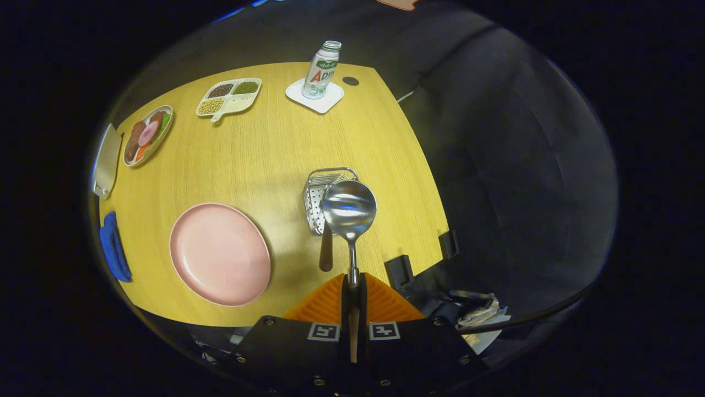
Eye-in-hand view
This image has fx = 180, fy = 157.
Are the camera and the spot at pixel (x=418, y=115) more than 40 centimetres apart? Yes
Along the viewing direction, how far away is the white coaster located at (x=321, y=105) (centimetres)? 38.0
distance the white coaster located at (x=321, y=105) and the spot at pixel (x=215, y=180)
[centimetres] 31.5
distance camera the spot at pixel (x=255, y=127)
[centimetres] 31.4
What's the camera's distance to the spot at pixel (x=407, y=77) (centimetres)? 57.0
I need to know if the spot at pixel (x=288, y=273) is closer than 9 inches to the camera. No
